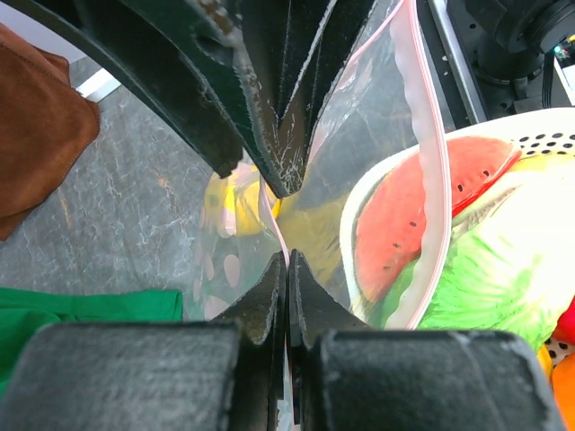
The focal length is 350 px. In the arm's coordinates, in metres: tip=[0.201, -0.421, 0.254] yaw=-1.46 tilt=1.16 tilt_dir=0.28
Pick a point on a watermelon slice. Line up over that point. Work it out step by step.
Watermelon slice: pixel (390, 228)
Going straight down, the gripper lands at: (353, 281)
Offset right in the image ≈ 0.032 m
Offset up in the image ≈ 0.040 m
Image right, in the arm's axes = (cos(yaw), sin(yaw)) = (cos(-1.46), sin(-1.46)) = (0.111, -0.994)
Image up, in the arm's axes = (-sin(yaw), cos(yaw)) = (0.994, 0.111)
Move = offset right × image right + offset up × image up = 0.032 × (0.111, -0.994) + 0.040 × (0.994, 0.111) = (0.043, -0.027) m
New position = tip + move = (0.201, -0.421) + (0.043, -0.027) = (0.244, -0.448) m
Length of the move = √(0.043² + (-0.027)²) = 0.051 m
Lined up to begin with (within 0.02 m)? 0.051 ≥ 0.02, so no
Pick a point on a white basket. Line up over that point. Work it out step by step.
White basket: pixel (540, 132)
Going straight down, the gripper lands at: (353, 281)
Offset right in the image ≈ 0.151 m
Offset up in the image ≈ 0.114 m
Image right, in the arm's axes = (cos(yaw), sin(yaw)) = (cos(-1.46), sin(-1.46)) = (0.111, -0.994)
Image up, in the arm's axes = (-sin(yaw), cos(yaw)) = (0.994, 0.111)
Move = offset right × image right + offset up × image up = 0.151 × (0.111, -0.994) + 0.114 × (0.994, 0.111) = (0.130, -0.137) m
New position = tip + move = (0.201, -0.421) + (0.130, -0.137) = (0.331, -0.558) m
Length of the move = √(0.130² + (-0.137)²) = 0.189 m
Lined up to begin with (within 0.02 m)? 0.189 ≥ 0.02, so no
